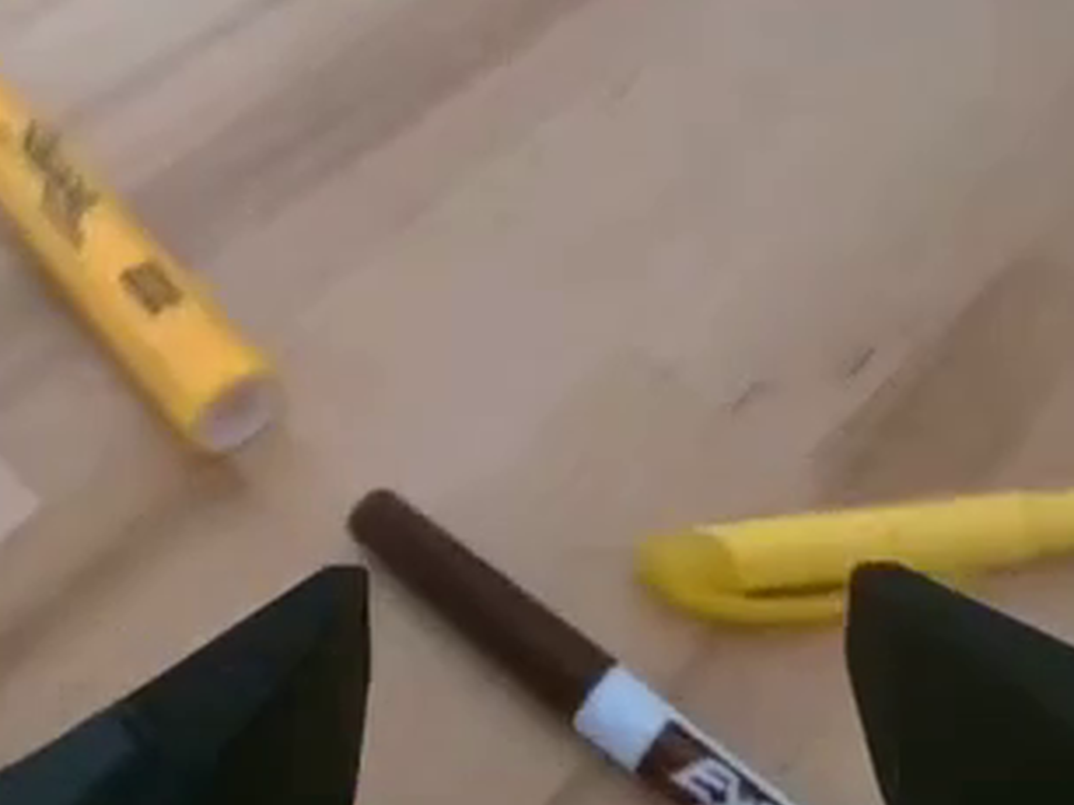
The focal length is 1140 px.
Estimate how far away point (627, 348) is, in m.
0.207
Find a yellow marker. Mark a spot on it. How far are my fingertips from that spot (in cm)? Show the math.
Where the fingertips would meet: pixel (621, 626), depth ~ 11.0 cm
Yellow marker: pixel (138, 295), depth ~ 18.9 cm
Ahead = object depth - fingertip depth = 18.9 - 11.0 = 7.9 cm
Right of the fingertips ~ -7.3 cm
Down from the fingertips ~ -4.1 cm
Straight-line distance = sqrt(ahead**2 + right**2 + down**2) = sqrt(7.9**2 + (-7.3)**2 + (-4.1)**2) = 11.5 cm
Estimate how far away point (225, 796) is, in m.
0.069
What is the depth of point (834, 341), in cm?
21.0
